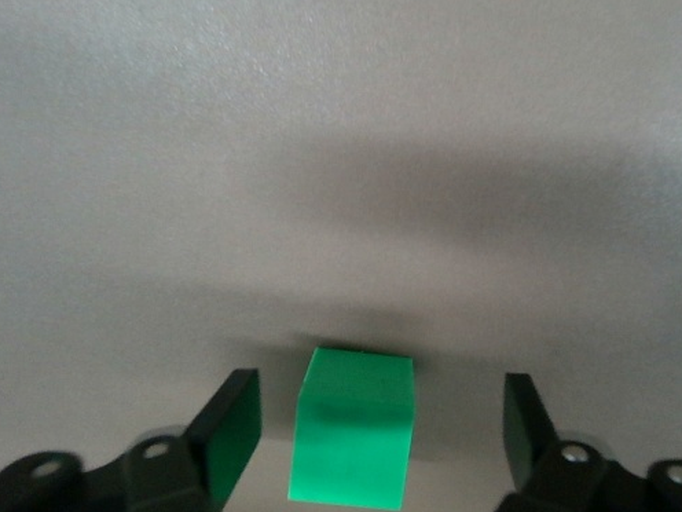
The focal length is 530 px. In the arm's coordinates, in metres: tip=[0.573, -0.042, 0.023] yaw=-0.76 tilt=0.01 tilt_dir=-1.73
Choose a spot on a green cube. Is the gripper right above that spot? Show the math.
Green cube: pixel (352, 446)
Going straight down, the gripper lands at: (381, 415)
Gap right in the picture ≈ -0.007 m
Gap up in the picture ≈ 0.000 m
Picture right, in the arm's axes = (cos(yaw), sin(yaw)) = (cos(-0.76), sin(-0.76)) = (0.725, -0.689)
Picture up, in the arm's axes = (-sin(yaw), cos(yaw)) = (0.689, 0.725)
Move = gap right * picture right + gap up * picture up = -0.007 * (0.725, -0.689) + 0.000 * (0.689, 0.725) = (-0.005, 0.005) m
New position = tip + move = (0.573, -0.042) + (-0.005, 0.005) = (0.568, -0.037) m
Length of the move = sqrt((-0.005)^2 + 0.005^2) = 0.007 m
Lined up (within 0.02 m)? 0.007 < 0.02, so yes
